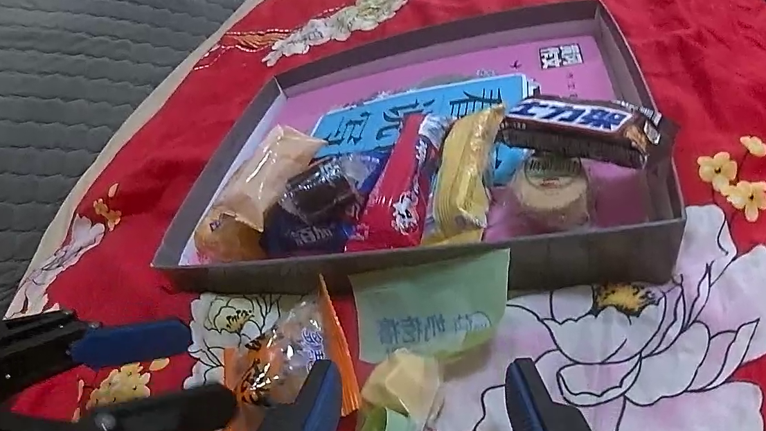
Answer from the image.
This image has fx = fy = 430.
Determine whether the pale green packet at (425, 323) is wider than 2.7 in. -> No.
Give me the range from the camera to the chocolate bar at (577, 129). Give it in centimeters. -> The depth is 16.0 cm.
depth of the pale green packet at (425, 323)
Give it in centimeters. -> The pale green packet at (425, 323) sits about 17.1 cm away.
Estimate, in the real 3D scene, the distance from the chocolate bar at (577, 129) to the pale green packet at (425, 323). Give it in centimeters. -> Roughly 10.1 cm in a straight line.
